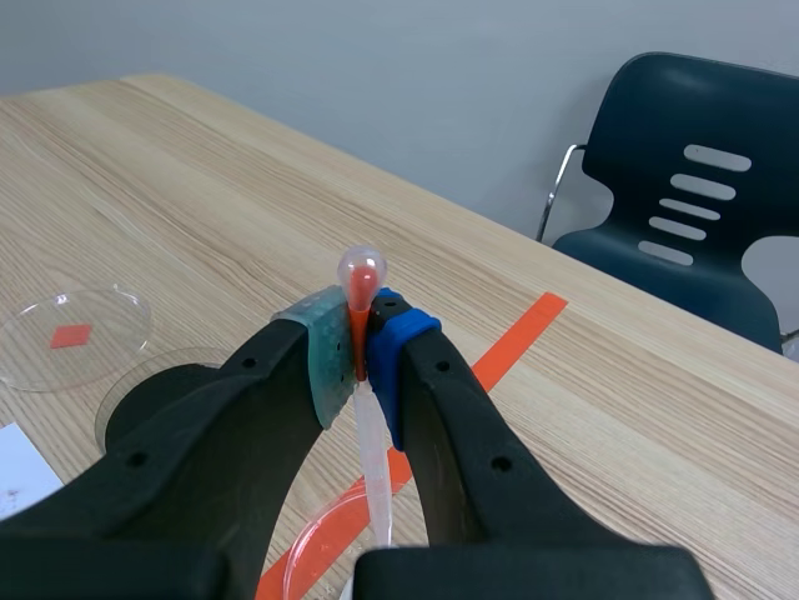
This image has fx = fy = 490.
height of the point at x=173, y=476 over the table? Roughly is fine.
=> 18 centimetres
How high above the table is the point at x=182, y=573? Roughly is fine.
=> 20 centimetres
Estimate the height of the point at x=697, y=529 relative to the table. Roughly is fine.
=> 0 centimetres
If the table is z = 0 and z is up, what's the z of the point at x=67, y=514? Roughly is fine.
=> 18 centimetres
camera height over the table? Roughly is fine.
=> 24 centimetres
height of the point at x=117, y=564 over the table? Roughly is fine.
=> 20 centimetres
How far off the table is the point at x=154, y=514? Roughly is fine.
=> 18 centimetres
